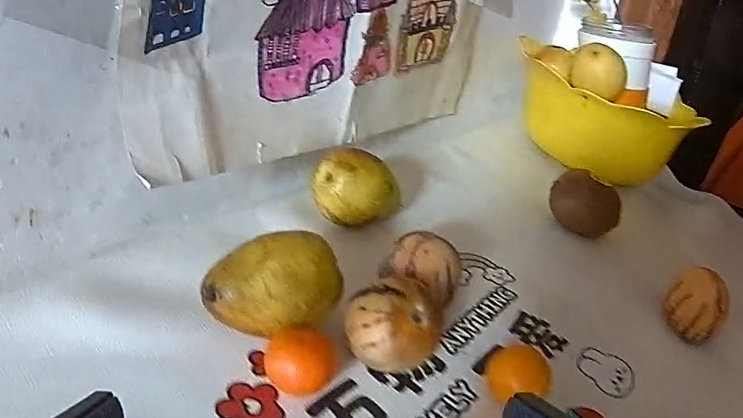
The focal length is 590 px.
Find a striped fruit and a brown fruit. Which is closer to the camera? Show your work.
Striped fruit: at (696, 300), depth ≈ 35.0 cm
Brown fruit: at (389, 319), depth ≈ 27.8 cm
Depths: 27.8 < 35.0
Closer to the camera: brown fruit
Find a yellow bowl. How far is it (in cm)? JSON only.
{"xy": [620, 145], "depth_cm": 50.6}
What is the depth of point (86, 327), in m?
0.284
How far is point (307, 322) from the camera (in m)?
0.288
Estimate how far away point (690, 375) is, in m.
0.334
